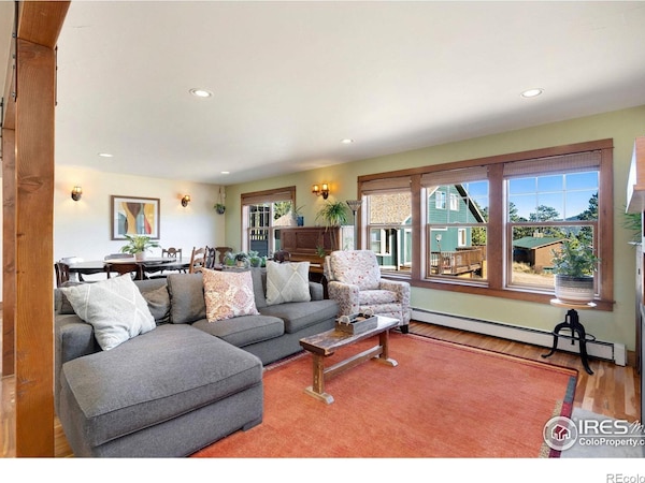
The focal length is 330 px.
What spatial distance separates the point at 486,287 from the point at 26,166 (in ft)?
14.3

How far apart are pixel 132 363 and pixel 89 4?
196cm

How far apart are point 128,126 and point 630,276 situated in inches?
213

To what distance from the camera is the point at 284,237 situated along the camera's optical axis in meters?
6.27

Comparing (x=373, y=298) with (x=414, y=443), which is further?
(x=373, y=298)

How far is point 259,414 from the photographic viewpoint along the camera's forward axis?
2097 mm

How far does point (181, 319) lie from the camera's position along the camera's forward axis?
283 cm

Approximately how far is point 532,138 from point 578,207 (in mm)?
901

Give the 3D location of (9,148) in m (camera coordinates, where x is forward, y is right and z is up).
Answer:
(2.94, -2.74, 0.82)

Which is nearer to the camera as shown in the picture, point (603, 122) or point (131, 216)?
point (603, 122)

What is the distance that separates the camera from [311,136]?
161 inches

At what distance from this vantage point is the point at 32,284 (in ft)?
5.13

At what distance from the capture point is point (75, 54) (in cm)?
226

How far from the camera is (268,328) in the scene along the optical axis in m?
2.93

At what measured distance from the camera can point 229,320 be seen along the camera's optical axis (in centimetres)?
290

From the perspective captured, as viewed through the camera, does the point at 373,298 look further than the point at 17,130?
Yes

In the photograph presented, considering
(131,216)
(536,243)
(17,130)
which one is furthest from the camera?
(131,216)

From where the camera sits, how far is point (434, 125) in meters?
3.61

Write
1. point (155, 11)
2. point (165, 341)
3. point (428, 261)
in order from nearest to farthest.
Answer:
point (155, 11) → point (165, 341) → point (428, 261)

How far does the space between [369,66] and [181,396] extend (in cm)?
244

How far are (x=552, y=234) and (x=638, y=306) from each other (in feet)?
3.59

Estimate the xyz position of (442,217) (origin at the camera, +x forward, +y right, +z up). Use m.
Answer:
(4.58, 1.70, 0.34)

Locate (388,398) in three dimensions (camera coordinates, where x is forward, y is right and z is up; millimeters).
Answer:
(2415, 494, -1170)
